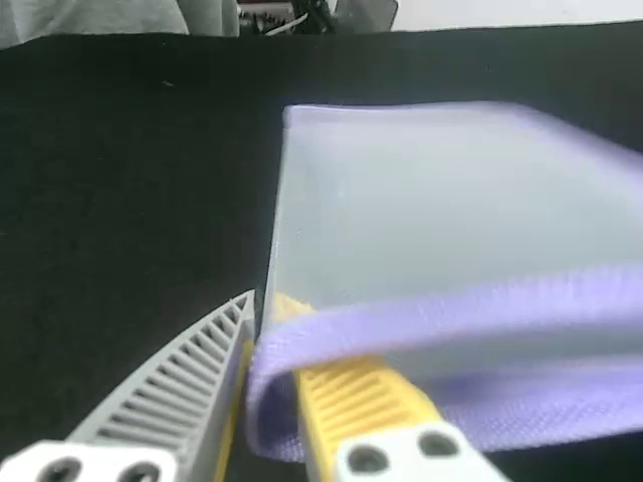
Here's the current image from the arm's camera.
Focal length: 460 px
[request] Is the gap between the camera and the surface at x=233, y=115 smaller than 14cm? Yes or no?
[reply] no
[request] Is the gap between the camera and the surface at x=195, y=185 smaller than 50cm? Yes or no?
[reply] yes
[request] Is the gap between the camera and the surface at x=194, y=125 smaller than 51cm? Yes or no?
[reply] yes
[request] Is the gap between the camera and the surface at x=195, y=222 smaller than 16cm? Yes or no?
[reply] no
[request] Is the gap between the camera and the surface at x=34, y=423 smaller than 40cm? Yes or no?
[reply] yes
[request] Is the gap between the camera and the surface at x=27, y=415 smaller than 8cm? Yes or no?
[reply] no
